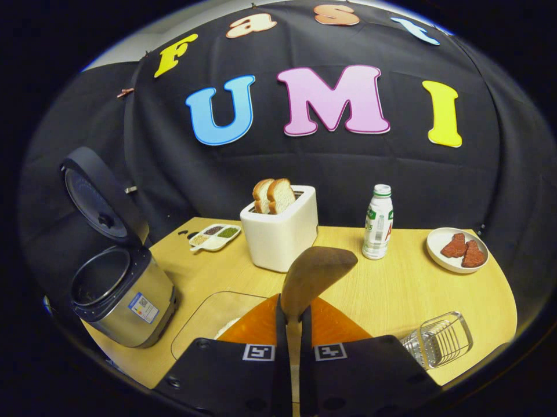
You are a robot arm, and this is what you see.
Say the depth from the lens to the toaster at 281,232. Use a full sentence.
In this image, the depth of the toaster at 281,232 is roughly 364 mm.

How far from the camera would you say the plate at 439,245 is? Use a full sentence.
The camera's distance to the plate at 439,245 comes out to 356 mm.

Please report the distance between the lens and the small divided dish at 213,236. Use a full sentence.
From the viewpoint of this photo, the small divided dish at 213,236 is 591 mm away.

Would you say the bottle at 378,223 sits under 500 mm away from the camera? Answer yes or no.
Yes.

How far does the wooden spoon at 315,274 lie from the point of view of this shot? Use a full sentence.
The wooden spoon at 315,274 is at a depth of 83 mm.

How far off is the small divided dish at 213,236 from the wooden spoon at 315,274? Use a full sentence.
The Euclidean distance from the wooden spoon at 315,274 to the small divided dish at 213,236 measures 565 mm.

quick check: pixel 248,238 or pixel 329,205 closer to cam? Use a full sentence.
Between pixel 329,205 and pixel 248,238, the nearer to the camera turns out to be pixel 248,238.

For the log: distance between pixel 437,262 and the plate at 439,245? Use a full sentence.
The distance separating pixel 437,262 and the plate at 439,245 is roughly 91 mm.

